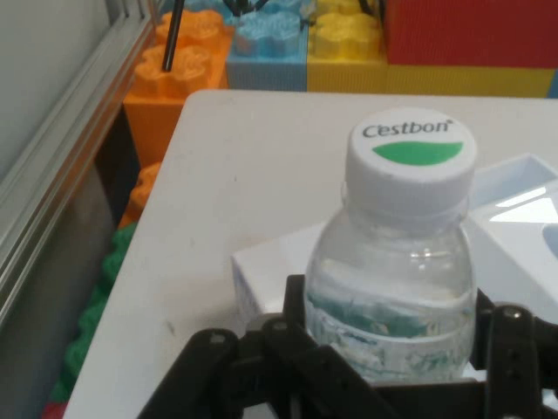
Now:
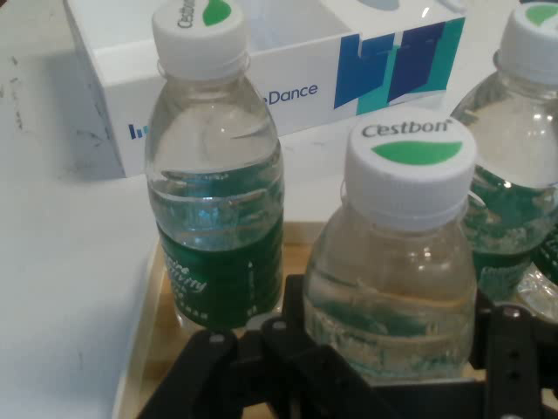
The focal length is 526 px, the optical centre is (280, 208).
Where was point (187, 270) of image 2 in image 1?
out of view
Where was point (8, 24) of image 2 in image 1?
[149, 264]
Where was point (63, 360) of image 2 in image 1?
out of view
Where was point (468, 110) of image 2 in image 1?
out of view
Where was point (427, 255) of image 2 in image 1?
moved
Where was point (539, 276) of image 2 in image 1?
out of view
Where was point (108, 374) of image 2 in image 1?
out of view
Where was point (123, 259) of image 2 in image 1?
out of view
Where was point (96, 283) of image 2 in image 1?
out of view
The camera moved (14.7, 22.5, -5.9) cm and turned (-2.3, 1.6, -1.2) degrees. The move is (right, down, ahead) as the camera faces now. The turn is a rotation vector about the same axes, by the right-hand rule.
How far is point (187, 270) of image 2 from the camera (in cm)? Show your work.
In image 1: out of view, so can't triangulate
Depth by eye ≈ 24.1 cm
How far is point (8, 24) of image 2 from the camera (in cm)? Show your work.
In image 1: (149, 264)
Lens distortion: small
With the camera's turn undone = (149, 264) rotated by (2.3, -1.6, 1.2) degrees = (133, 240)
Parallax in y = 240 − 24 = 216 px
Pixels from centre = 240 − 208 = 32 px
Depth = (focal length × move down − pixels from centre × move ahead) / parallax = (526 × 22.5 − 32 × (-5.9)) / 216 = (11835 − (-188.8)) / 216 = 12023.8 / 216 = 55.7 cm
